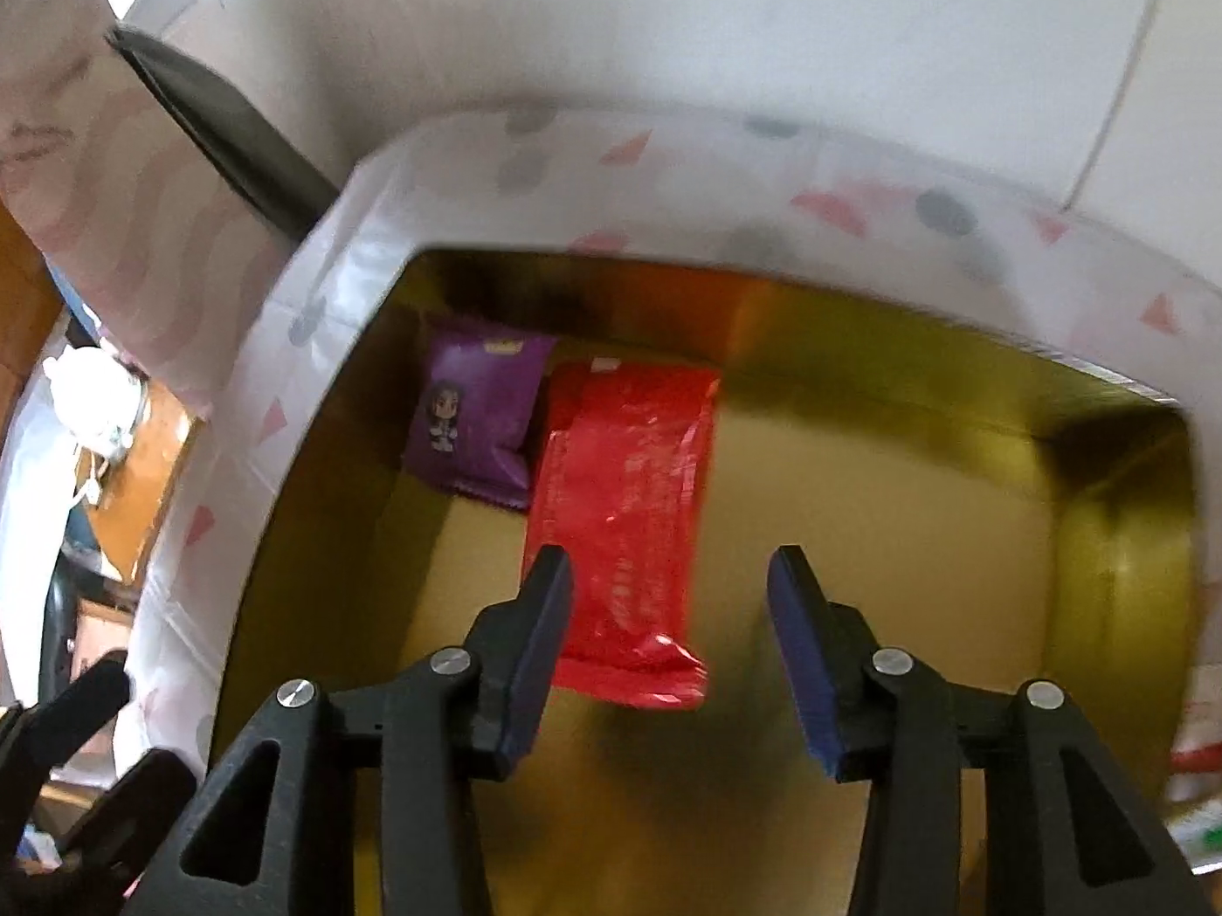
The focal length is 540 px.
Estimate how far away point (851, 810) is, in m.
0.146
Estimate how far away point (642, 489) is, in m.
0.184
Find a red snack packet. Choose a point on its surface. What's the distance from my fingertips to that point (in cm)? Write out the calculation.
Where the fingertips would meet: at (676, 557), depth ≈ 12.9 cm
Red snack packet: at (625, 505), depth ≈ 18.3 cm
Forward = object depth - fingertip depth = 18.3 - 12.9 = 5.4 cm
Right of the fingertips ≈ -1.7 cm
Down from the fingertips ≈ -0.4 cm
Distance = √(forward² + right² + down²) = √(5.4² + (-1.7)² + (-0.4)²) = 5.7 cm
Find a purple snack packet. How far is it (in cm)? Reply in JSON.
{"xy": [477, 417], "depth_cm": 19.6}
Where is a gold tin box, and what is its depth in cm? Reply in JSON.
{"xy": [1119, 557], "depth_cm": 14.6}
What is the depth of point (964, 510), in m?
0.184
